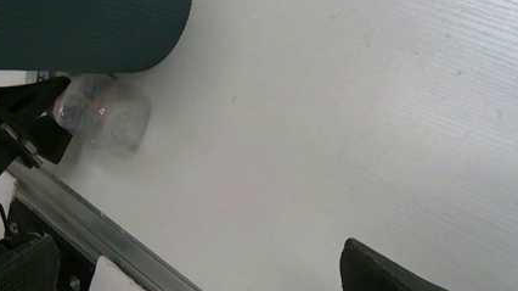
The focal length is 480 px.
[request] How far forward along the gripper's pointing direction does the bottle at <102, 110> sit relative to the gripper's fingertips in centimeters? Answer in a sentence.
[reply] Along where the gripper points, the separation between its tips and the bottle at <102, 110> is 31.6 cm.
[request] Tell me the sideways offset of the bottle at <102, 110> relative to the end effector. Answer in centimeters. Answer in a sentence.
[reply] Seen from the wrist camera, the bottle at <102, 110> is offset from the fingertips by 12.2 cm to the left.
